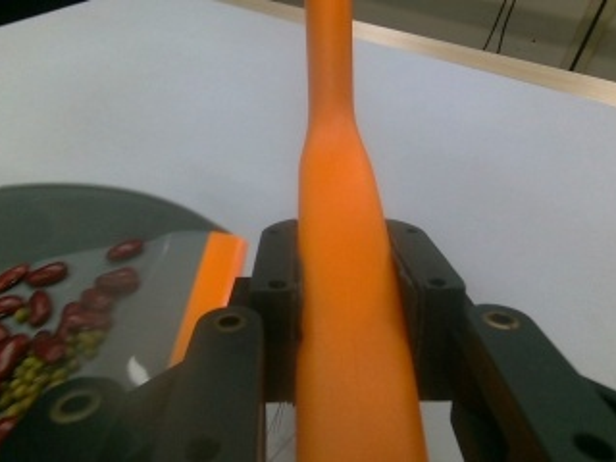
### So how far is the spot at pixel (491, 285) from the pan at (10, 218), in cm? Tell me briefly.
Roughly 20.4 cm.

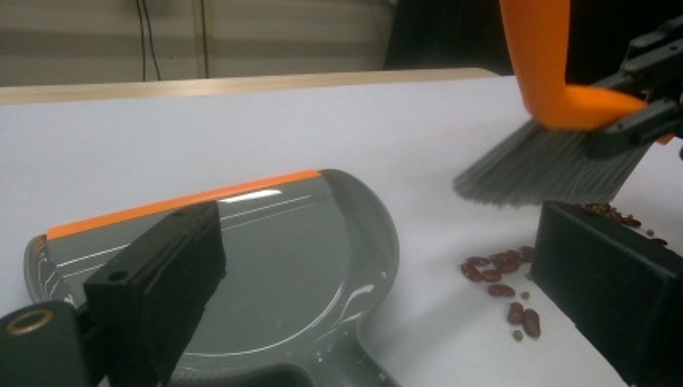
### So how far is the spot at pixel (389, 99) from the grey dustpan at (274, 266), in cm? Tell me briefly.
Roughly 31.2 cm.

